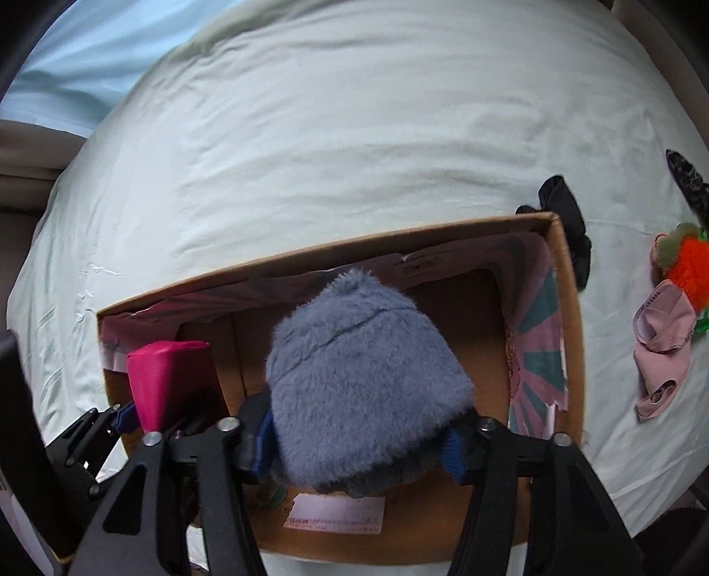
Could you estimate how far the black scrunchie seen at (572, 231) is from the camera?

0.131 m

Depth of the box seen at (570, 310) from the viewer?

0.079 m

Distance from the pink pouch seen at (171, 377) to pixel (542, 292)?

0.180 m

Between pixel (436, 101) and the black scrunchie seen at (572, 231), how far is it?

0.147 m

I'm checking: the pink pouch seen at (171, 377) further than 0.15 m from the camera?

nope

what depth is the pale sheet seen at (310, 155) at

0.200 m

